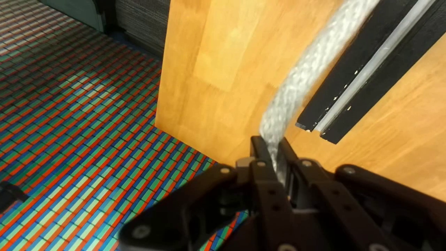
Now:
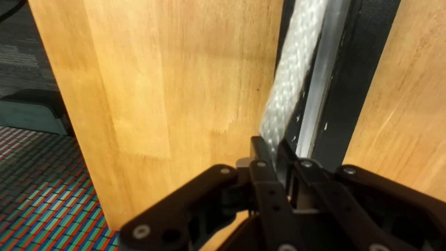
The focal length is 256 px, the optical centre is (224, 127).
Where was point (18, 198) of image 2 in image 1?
[59, 77]
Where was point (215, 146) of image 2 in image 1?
[265, 94]
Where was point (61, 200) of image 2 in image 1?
[96, 90]
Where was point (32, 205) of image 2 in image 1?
[71, 87]
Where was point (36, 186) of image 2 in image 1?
[75, 72]
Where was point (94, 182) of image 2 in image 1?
[160, 89]
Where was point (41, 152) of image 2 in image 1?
[79, 42]
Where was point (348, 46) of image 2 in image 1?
[382, 69]
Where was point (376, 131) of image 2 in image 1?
[375, 120]
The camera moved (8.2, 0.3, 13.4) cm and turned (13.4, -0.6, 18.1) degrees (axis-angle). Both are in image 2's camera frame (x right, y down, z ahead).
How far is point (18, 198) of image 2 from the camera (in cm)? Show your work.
Match in image 1: (59, 77)
Lens distortion: small
Without the rotation = (59, 77) rotated by (-13.4, 0.6, -18.1) degrees = (64, 190)
Shift in x = 64 − 18 = 46 px
Pixels from centre = 64 − 224 = -160 px
Depth = (focal length × move right − pixels from centre × move ahead) ÷ shift = (256 × 8.2 − (-160) × 13.4) ÷ 46 = (2099.2 − (-2144)) ÷ 46 = 4243.2 ÷ 46 = 92.2 cm
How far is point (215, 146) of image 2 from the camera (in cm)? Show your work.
Match in image 1: (265, 94)
Lens distortion: small
Without the rotation = (265, 94) rotated by (-13.4, 0.6, -18.1) degrees = (265, 142)
Shift in x = 265 − 215 = 50 px
Pixels from centre = 265 − 224 = 41 px
Depth = (focal length × move right − pixels from centre × move ahead) ÷ shift = (256 × 8.2 − 41 × 13.4) ÷ 50 = (2099.2 − 549.4) ÷ 50 = 1549.8 ÷ 50 = 31.0 cm
